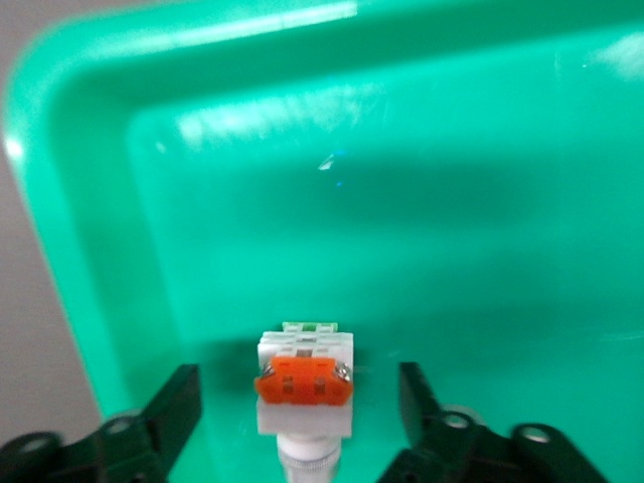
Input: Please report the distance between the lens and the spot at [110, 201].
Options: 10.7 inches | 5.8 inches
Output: 5.8 inches
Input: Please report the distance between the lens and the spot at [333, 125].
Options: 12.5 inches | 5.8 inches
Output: 5.8 inches
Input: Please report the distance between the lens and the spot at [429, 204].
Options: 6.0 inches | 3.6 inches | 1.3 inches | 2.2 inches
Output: 6.0 inches
